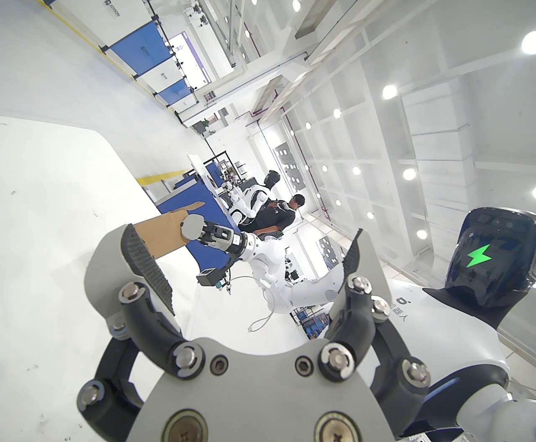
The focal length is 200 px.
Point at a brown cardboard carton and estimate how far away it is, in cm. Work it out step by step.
Location: (161, 235)
Endpoints: (168, 212), (181, 246)
Size in pixels = √((181 - 168)² + (246 - 212)²) = 36 px
Real size ≈ 8.1 cm
Distance from the camera = focal length · real size / size in pixels = 200 · 8.1 / 36 = 45.0 cm
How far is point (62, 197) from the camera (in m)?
0.372
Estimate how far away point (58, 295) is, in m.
0.280
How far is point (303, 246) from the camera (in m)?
6.401
